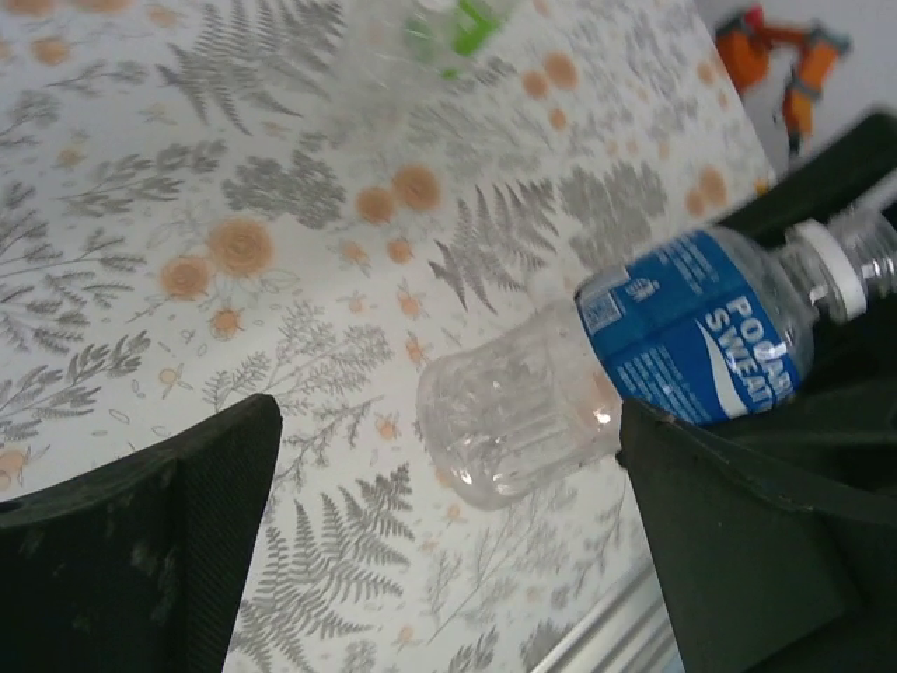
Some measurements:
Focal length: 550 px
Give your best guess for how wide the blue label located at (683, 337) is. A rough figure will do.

approx. 5 centimetres

